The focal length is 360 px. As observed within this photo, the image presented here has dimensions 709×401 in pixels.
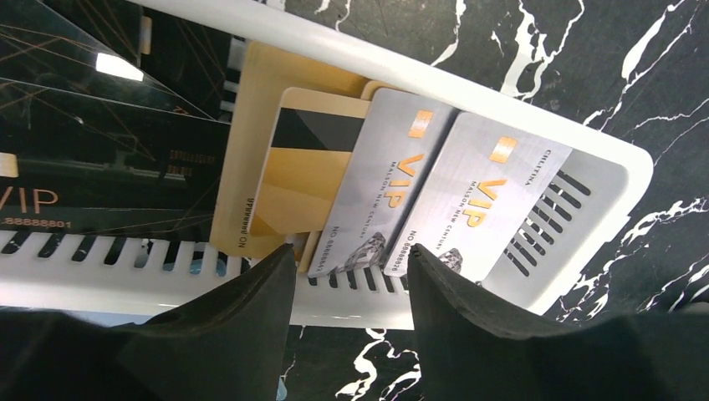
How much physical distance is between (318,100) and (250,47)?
0.025 meters

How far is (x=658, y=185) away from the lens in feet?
0.703

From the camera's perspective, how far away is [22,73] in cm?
10.5

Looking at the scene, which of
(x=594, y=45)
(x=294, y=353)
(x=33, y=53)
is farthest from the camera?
(x=294, y=353)

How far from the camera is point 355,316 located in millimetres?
153

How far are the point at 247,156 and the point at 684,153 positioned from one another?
0.782 ft

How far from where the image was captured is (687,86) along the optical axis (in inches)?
7.04

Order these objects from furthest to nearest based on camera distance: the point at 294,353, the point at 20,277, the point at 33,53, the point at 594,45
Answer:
the point at 294,353 > the point at 594,45 > the point at 20,277 > the point at 33,53

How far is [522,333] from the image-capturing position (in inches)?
2.40

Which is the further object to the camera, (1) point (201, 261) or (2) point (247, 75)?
(1) point (201, 261)

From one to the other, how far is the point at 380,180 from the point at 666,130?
0.548ft

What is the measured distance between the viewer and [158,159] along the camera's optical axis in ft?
0.411

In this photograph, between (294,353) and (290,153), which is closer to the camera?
(290,153)

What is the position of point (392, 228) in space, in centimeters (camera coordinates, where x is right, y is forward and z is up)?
(1.6, 15.9, -1.1)

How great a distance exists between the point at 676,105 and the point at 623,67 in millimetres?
48

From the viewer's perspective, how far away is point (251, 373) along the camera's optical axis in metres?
0.086

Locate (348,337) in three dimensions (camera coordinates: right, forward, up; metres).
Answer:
(-0.004, 0.228, -0.084)

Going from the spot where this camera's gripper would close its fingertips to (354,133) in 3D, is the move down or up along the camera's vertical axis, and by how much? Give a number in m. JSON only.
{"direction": "up", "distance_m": 0.044}

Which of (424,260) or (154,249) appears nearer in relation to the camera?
(424,260)

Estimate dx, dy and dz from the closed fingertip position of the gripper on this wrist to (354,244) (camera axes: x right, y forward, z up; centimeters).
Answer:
(0.1, 0.9, 0.2)

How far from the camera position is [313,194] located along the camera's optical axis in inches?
5.43

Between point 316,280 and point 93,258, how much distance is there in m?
0.086

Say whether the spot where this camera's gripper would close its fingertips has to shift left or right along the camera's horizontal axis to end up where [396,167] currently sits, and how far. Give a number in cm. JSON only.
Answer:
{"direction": "right", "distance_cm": 1.8}

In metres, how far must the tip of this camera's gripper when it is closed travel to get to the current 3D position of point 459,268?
0.063

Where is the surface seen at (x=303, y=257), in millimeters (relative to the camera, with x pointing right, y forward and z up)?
(-22, 156, -23)

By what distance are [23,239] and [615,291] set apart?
0.352m

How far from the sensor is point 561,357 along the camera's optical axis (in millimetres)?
44
